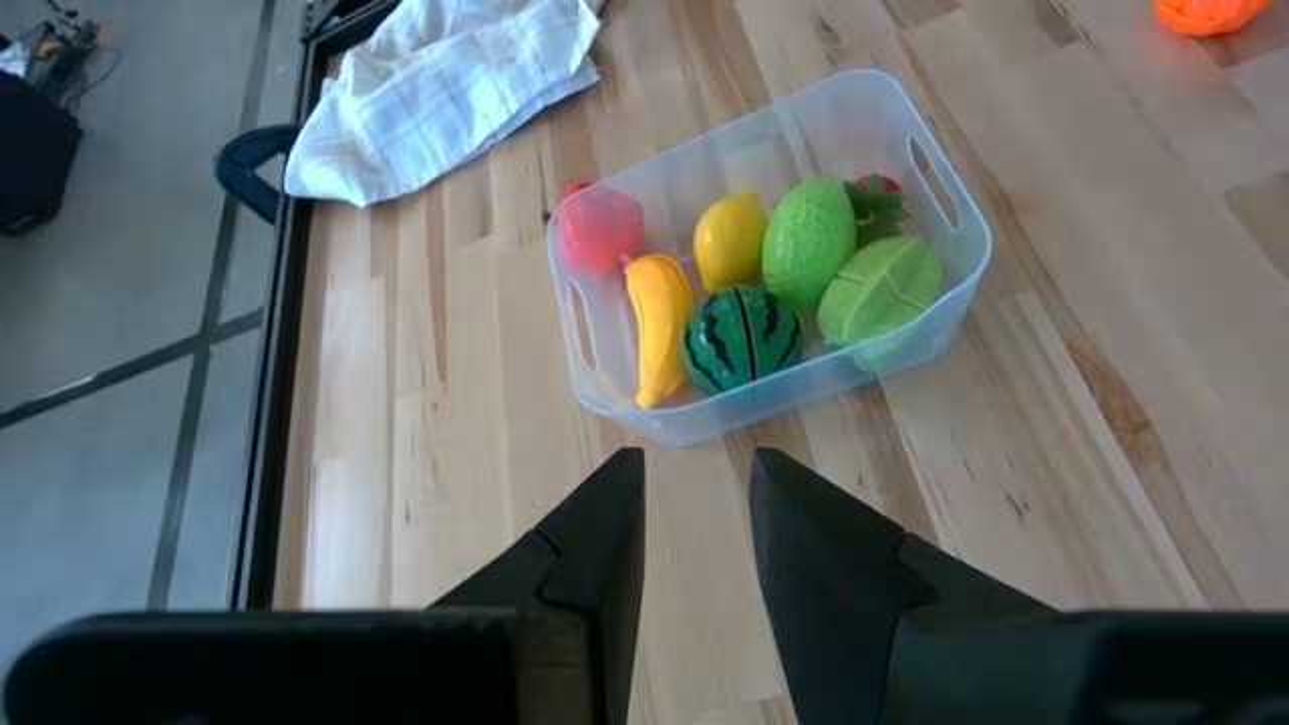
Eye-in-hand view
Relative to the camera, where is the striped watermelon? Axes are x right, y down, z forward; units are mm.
(48, -20, 326)
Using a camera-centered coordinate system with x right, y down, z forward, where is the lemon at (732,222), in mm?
(45, -80, 358)
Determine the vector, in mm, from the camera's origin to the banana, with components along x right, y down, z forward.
(5, -41, 358)
